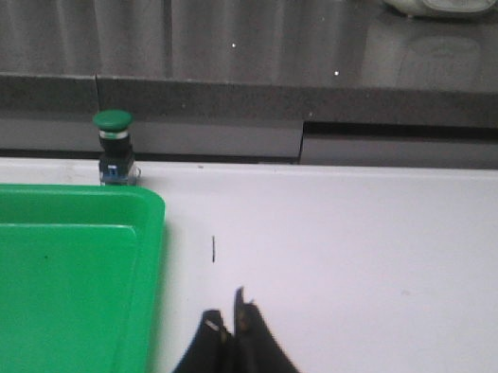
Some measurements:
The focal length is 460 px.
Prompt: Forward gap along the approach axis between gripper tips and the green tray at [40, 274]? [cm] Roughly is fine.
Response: approx. 22 centimeters

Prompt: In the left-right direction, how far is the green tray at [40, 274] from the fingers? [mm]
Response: 146 millimeters to the left

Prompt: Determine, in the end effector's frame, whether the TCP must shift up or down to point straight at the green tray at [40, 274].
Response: down

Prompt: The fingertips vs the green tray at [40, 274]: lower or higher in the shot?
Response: lower

